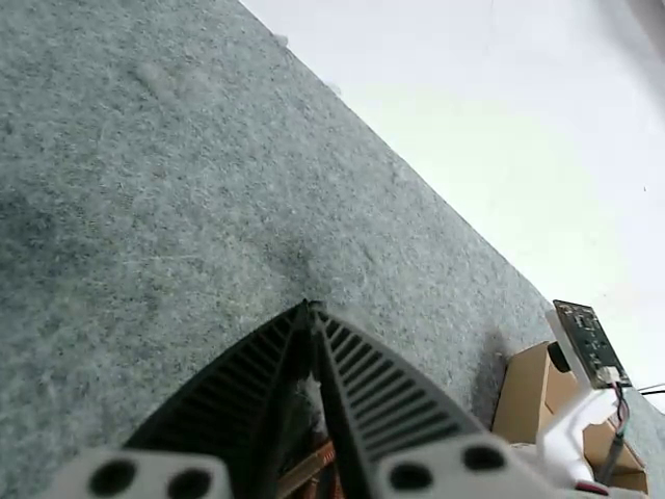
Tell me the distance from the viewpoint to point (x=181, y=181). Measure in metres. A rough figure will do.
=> 0.25 m
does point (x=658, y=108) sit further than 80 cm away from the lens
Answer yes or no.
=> no
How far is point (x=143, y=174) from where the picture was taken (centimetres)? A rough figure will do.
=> 23 cm
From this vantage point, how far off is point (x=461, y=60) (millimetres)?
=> 395 mm
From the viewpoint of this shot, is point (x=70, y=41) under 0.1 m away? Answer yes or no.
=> no
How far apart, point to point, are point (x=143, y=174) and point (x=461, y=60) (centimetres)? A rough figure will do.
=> 29 cm
